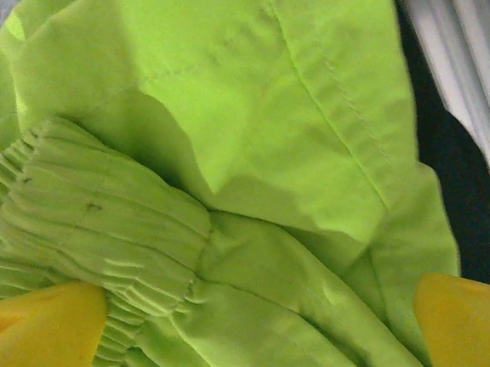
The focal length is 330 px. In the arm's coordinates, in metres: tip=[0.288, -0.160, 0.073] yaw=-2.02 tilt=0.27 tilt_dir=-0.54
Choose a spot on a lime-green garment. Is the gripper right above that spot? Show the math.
Lime-green garment: pixel (284, 289)
Where the gripper would land: (259, 278)
Error right in the picture ≈ 0.008 m
Error up in the picture ≈ -0.005 m
Picture right, in the arm's axes = (cos(yaw), sin(yaw)) = (cos(-2.02), sin(-2.02)) = (-0.434, -0.901)
Picture up, in the arm's axes = (-sin(yaw), cos(yaw)) = (0.901, -0.434)
Move = error right * picture right + error up * picture up = 0.008 * (-0.434, -0.901) + (-0.005) * (0.901, -0.434) = (-0.008, -0.005) m
Goal = tip + move = (0.288, -0.160) + (-0.008, -0.005) = (0.280, -0.165) m
Distance to move = sqrt((-0.008)^2 + (-0.005)^2) = 0.009 m
Lined up (within 0.02 m)? 0.009 < 0.02, so yes
